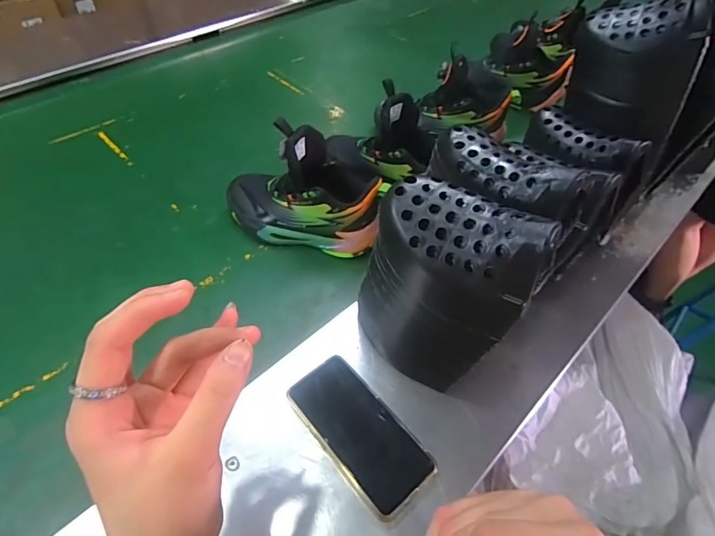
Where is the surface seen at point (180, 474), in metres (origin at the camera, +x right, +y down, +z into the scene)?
(-0.075, 0.087, 0.182)

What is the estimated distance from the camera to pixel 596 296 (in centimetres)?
61.1

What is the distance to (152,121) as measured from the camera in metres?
0.845

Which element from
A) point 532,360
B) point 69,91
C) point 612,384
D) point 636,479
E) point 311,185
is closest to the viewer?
point 532,360

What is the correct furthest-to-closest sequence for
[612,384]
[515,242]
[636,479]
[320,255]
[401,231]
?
[612,384] → [636,479] → [320,255] → [401,231] → [515,242]

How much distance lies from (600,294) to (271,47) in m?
0.929

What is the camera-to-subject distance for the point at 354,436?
1.439ft

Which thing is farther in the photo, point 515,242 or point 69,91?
point 69,91

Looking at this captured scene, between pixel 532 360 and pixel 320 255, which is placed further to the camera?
pixel 320 255

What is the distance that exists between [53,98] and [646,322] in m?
1.378

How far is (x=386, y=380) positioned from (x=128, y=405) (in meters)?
0.329

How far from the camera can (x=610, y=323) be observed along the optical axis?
1070mm

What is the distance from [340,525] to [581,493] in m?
0.566

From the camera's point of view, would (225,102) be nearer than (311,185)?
No

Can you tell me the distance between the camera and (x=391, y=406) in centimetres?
46.9

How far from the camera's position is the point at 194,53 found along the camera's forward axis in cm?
104.1

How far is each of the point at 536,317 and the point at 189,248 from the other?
492 mm

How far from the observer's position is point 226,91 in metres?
0.944

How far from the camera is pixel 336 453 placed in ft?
1.400

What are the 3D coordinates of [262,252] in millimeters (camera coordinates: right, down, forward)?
(-139, -23, 633)

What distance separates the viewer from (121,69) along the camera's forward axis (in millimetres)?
969

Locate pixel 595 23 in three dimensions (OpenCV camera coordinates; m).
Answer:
(0.308, -0.317, 0.559)

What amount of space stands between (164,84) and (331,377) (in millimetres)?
805
